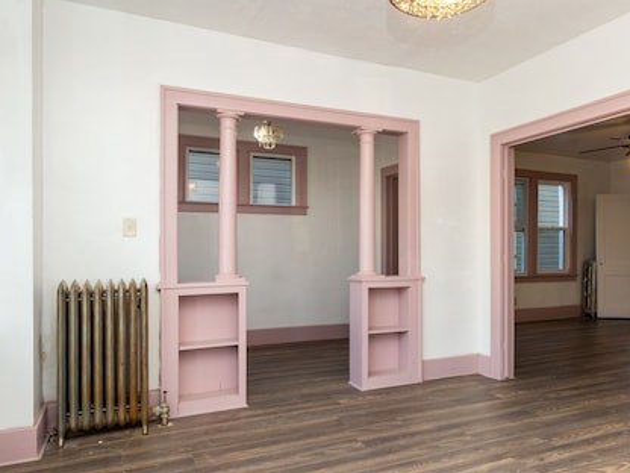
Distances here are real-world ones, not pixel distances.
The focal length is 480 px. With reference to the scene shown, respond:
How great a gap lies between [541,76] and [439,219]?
1.38m

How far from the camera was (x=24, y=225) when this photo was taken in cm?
269

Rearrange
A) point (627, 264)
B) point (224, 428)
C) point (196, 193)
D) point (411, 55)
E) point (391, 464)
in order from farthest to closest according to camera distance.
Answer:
point (627, 264), point (196, 193), point (411, 55), point (224, 428), point (391, 464)

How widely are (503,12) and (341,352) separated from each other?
361cm

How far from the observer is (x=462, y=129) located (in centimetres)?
439

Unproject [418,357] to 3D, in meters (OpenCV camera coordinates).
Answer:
(0.90, 1.04, 4.05)

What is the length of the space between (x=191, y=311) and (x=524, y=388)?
268cm

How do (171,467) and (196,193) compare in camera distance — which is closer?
(171,467)

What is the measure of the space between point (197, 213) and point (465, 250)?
3.05 metres

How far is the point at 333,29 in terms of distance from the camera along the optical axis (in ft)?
11.4

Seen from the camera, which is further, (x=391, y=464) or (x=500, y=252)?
(x=500, y=252)

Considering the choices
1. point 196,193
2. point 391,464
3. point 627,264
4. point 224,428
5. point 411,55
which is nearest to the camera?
point 391,464

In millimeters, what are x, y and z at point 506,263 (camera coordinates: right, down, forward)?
(1708, 238, 4174)

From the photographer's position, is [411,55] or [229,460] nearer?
[229,460]

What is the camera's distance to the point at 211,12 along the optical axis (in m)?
3.32

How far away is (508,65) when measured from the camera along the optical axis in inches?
159

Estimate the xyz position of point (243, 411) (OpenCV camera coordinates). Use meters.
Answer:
(-0.49, 1.22, 3.35)

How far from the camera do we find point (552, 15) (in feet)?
10.4

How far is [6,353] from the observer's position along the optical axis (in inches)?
103

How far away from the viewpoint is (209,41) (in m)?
3.57

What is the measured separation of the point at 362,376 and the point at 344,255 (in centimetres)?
265

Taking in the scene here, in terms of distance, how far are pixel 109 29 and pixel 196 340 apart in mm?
2141

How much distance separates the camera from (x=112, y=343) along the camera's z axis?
2919mm
